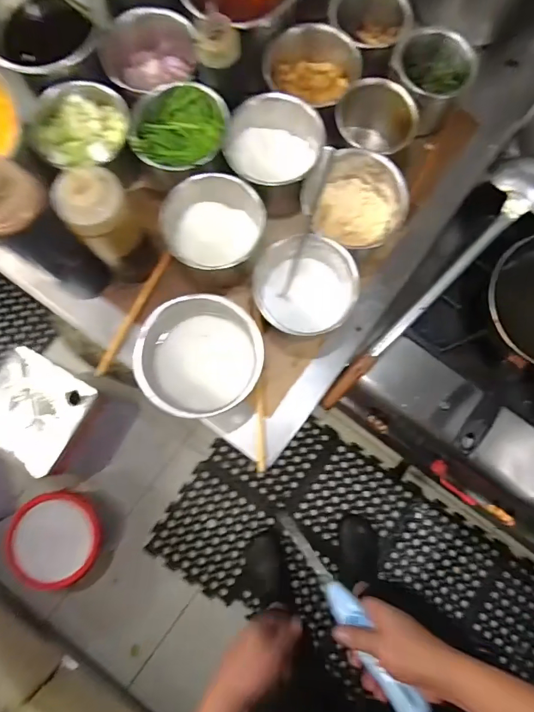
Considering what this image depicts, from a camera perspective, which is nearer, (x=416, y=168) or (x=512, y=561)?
(x=416, y=168)

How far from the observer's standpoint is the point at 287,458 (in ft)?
4.300

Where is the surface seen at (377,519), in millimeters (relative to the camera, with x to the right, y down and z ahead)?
(333, 496, 1268)

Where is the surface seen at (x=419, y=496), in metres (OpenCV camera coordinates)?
(0.458, 0.423, 1.268)

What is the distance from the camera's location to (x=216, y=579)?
1.245 metres

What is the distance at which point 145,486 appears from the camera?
4.268ft

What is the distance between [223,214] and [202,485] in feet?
3.112

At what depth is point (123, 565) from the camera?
1.245 m

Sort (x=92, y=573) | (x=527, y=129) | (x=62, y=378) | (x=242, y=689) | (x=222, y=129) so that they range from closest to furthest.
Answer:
(x=242, y=689) < (x=222, y=129) < (x=527, y=129) < (x=62, y=378) < (x=92, y=573)

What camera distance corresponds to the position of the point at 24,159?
1.764 ft

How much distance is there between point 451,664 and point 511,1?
0.856m

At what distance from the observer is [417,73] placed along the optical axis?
1.914 feet

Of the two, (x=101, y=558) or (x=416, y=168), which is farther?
(x=101, y=558)

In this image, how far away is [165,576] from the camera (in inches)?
48.96

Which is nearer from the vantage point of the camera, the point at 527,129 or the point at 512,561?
the point at 527,129

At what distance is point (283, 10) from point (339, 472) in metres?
1.101

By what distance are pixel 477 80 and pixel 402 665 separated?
0.843 metres

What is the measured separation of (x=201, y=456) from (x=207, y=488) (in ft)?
0.328

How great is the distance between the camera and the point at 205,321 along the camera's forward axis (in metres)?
0.545

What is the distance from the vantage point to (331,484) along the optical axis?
1.295 meters

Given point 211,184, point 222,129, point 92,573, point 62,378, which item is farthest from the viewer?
point 92,573

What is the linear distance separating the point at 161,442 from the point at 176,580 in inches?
16.10

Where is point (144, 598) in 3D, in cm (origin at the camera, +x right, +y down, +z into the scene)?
(-36.1, 71.3, 122.5)
